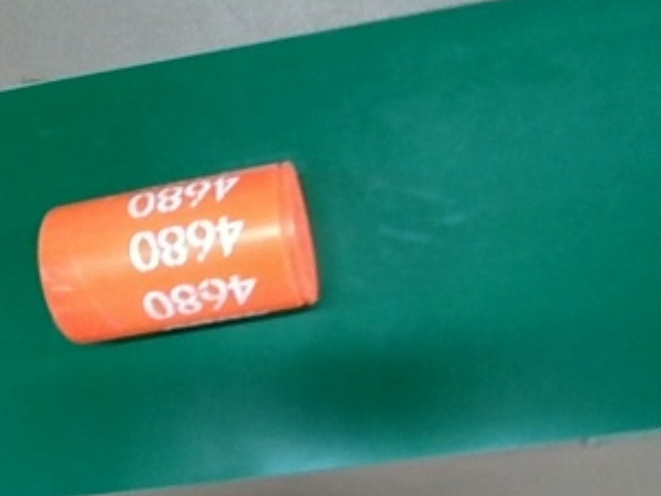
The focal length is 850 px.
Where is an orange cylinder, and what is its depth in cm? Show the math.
Location: (207, 249)
Endpoints: (43, 281), (309, 231)
Span in the image = √((309 - 43)² + (281 - 231)²) = 271 px
True span ≈ 8.6 cm
Distance from the camera = focal length × true span / span in the image = 850 × 8.6 / 271 = 27.0 cm
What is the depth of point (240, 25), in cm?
35.5
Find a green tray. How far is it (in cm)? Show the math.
Location: (618, 205)
Endpoints: (204, 58), (254, 474)
Span in the image = √((254 - 204)² + (474 - 58)²) = 419 px
True span ≈ 14.4 cm
Distance from the camera = focal length × true span / span in the image = 850 × 14.4 / 419 = 29.2 cm
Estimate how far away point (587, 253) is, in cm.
27.8
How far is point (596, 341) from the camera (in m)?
0.28
